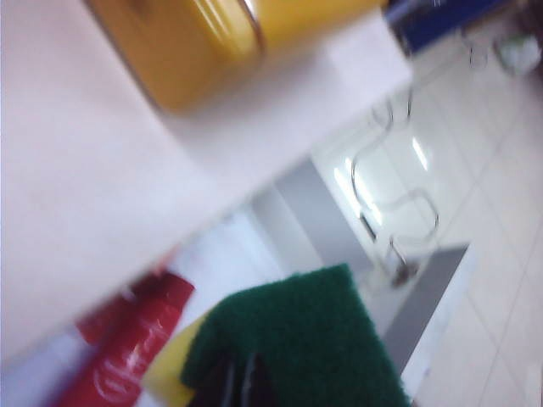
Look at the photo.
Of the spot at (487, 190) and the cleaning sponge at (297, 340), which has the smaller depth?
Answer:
the cleaning sponge at (297, 340)
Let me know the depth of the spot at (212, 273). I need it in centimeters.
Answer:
about 35.3 centimeters
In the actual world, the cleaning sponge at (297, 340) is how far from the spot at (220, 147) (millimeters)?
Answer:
about 110 millimeters
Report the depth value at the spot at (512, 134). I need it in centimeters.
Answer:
about 248.1 centimeters
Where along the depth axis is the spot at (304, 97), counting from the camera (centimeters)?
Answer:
about 23.5 centimeters
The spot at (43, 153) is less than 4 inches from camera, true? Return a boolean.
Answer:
false
